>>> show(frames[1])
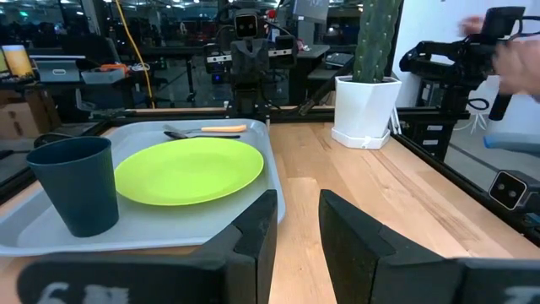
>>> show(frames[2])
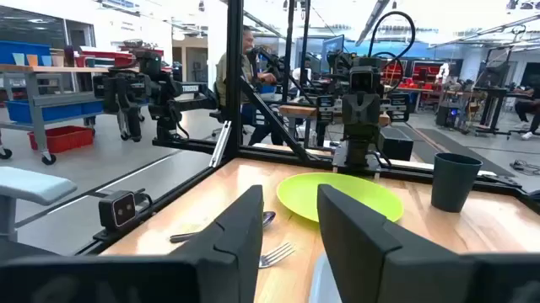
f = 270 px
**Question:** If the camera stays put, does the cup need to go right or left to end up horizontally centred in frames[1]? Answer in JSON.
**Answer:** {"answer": "right"}

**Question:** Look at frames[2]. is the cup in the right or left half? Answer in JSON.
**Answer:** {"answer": "right"}

